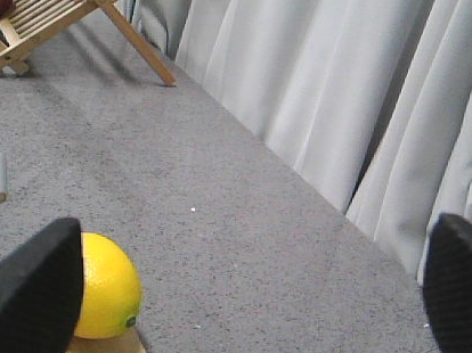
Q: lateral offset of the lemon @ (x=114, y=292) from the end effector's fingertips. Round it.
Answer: Estimate: 4 in to the left.
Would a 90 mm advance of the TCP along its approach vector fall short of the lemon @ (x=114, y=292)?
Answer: Yes
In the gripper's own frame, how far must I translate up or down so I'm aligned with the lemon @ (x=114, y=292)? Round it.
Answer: Move 7 in down.
